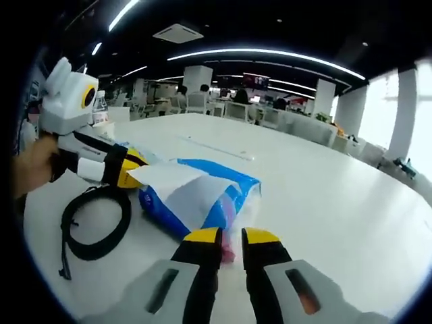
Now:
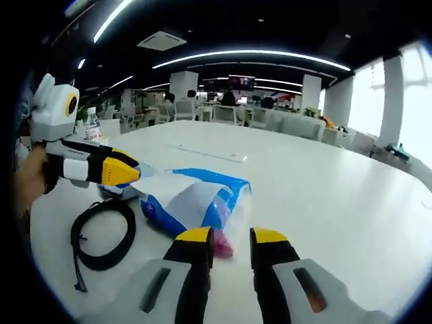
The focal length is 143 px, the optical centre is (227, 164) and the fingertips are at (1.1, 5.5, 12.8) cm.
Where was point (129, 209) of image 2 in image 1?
[125, 198]
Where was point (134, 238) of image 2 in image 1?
[127, 229]
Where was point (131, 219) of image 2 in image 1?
[126, 209]
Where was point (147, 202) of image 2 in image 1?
[145, 192]
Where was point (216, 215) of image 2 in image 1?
[221, 214]
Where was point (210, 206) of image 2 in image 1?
[215, 204]
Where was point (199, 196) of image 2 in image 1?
[204, 192]
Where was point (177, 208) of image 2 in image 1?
[177, 202]
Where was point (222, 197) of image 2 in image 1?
[230, 195]
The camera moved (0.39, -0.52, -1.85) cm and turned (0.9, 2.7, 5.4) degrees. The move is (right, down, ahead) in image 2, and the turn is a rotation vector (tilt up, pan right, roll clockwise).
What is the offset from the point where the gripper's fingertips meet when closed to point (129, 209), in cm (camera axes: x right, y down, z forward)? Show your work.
Match in image 1: (125, 198)
Lens distortion: too large to triangulate
Depth by eye ≈ 18.7 cm
Right of the camera ≈ -16.2 cm
Down from the camera ≈ 7.4 cm
From the fingertips = (right, down, depth) - fingertips = (-16.2, 7.4, 18.7) - (1.1, 5.5, 12.8) = (-17.3, 1.9, 5.9) cm
Between the fingers? no
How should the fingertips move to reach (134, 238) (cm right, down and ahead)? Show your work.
Match in image 1: (127, 229)
Lens distortion: too large to triangulate
Depth by eye ≈ 14.9 cm
Right of the camera ≈ -13.0 cm
Down from the camera ≈ 10.3 cm
From the fingertips = (right, down, depth) - fingertips = (-13.0, 10.3, 14.9) - (1.1, 5.5, 12.8) = (-14.1, 4.8, 2.1) cm
Between the fingers? no
